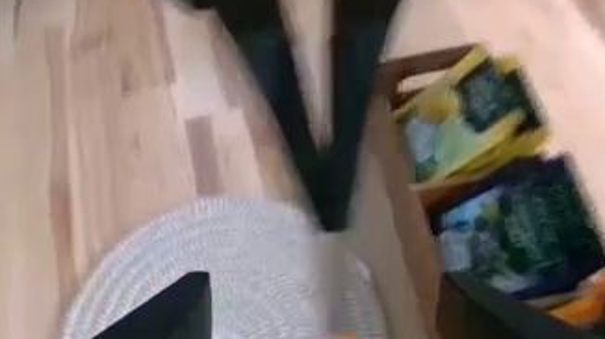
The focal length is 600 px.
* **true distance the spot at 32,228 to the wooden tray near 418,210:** 258 mm
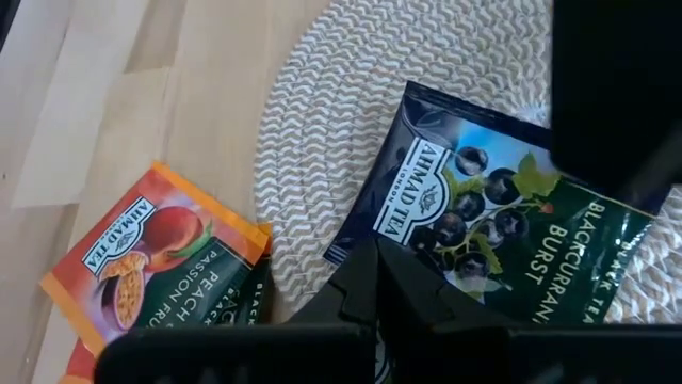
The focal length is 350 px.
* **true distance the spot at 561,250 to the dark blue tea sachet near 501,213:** 16 mm
